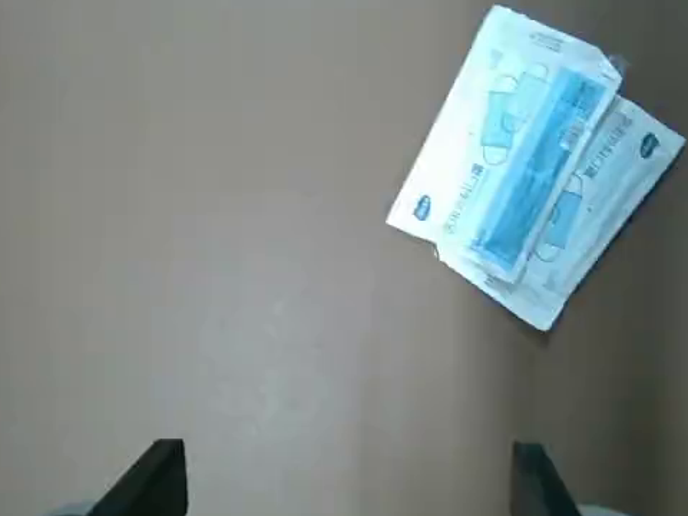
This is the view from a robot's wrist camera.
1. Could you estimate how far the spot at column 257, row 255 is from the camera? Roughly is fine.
0.60 metres from the camera.
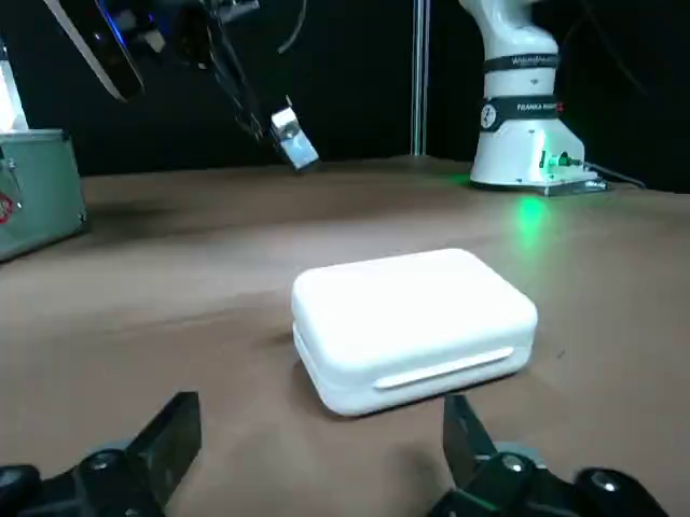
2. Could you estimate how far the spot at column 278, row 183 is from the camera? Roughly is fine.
0.85 metres from the camera.
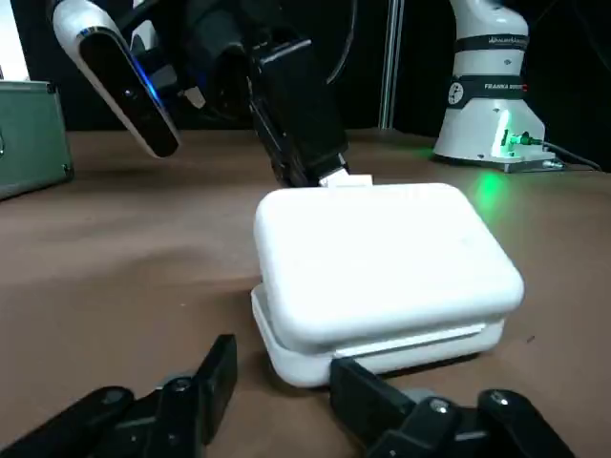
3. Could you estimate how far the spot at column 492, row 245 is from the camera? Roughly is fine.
0.16 metres from the camera.
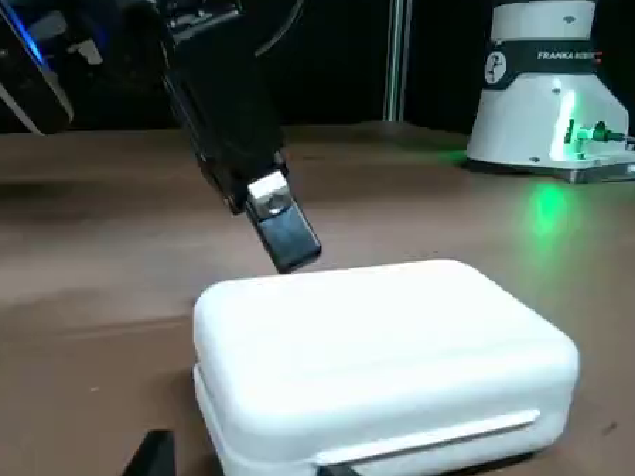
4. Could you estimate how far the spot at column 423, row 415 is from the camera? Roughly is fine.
0.14 metres from the camera.
